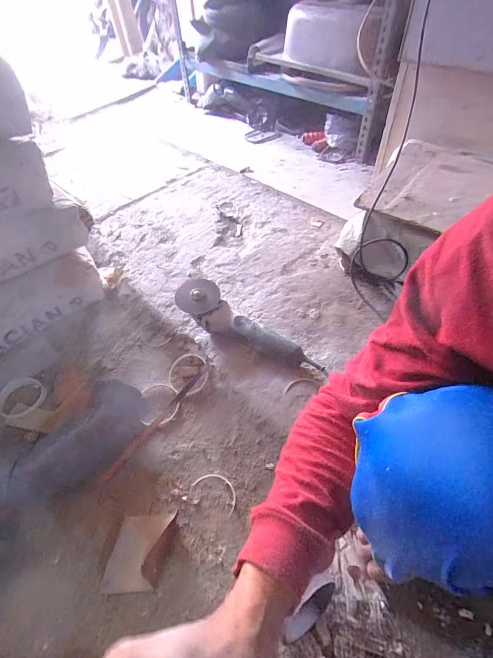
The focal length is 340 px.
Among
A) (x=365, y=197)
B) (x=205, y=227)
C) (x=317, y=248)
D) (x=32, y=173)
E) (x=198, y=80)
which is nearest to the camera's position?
(x=32, y=173)

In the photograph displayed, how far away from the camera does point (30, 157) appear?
0.61m

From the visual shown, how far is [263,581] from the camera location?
232 millimetres

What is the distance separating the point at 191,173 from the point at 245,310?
2.512ft

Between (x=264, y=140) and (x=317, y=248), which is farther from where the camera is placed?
(x=264, y=140)

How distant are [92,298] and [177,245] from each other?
32.5cm

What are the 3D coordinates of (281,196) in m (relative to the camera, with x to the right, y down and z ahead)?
(0.120, -0.455, 1.162)

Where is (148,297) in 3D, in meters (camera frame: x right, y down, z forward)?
(-0.255, -0.081, 0.877)

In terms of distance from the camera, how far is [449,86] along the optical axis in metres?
0.79

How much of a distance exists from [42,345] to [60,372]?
7.4cm

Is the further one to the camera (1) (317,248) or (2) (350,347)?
(1) (317,248)

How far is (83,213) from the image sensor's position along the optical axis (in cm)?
72.8

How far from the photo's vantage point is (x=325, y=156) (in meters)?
1.34

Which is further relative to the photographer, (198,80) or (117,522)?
(198,80)

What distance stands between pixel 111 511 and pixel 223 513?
19.0 cm

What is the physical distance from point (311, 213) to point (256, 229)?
18.9cm

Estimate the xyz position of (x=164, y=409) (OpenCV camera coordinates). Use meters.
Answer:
(-0.170, 0.166, 0.696)

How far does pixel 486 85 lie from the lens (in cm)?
80.9

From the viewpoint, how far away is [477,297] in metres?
0.19

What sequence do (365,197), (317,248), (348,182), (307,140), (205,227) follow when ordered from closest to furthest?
(365,197) → (317,248) → (205,227) → (348,182) → (307,140)

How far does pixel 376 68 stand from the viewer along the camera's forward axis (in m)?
1.01

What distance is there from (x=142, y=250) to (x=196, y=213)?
234 mm

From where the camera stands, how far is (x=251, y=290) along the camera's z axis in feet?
2.85
